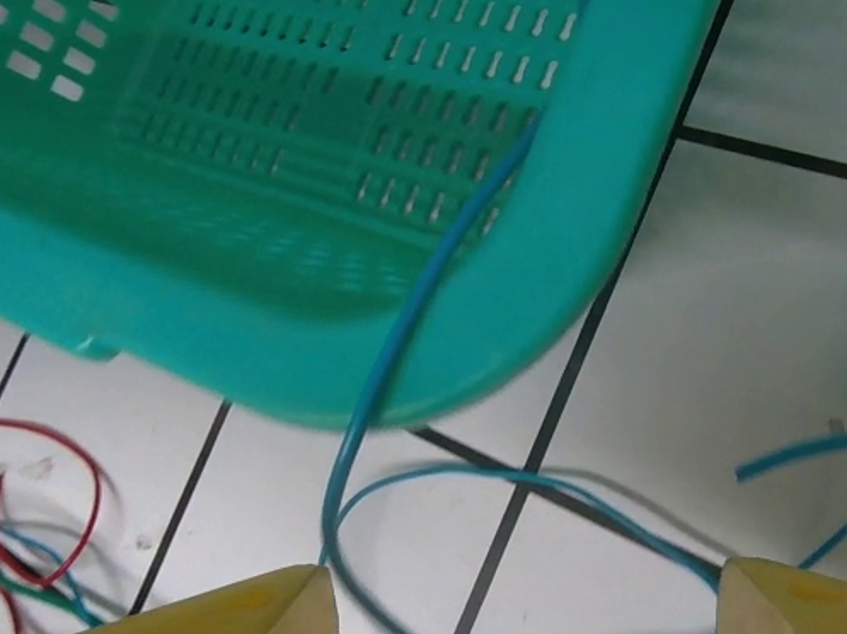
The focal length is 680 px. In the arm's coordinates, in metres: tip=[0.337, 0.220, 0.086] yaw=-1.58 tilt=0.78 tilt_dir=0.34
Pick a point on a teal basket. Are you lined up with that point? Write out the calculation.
Teal basket: pixel (232, 133)
Where the gripper would land, going straight down: (624, 567)
Offset right in the picture ≈ -0.121 m
Offset up in the picture ≈ 0.139 m
Picture right, in the arm's axes = (cos(yaw), sin(yaw)) = (cos(-1.58), sin(-1.58)) = (-0.009, -1.000)
Picture up, in the arm's axes = (-sin(yaw), cos(yaw)) = (1.000, -0.009)
Move = offset right × picture right + offset up × picture up = -0.121 × (-0.009, -1.000) + 0.139 × (1.000, -0.009) = (0.140, 0.120) m
New position = tip + move = (0.337, 0.220) + (0.140, 0.120) = (0.477, 0.340) m
Distance to move = √(0.140² + 0.120²) = 0.184 m
Lined up (within 0.02 m)? 0.184 ≥ 0.02, so no
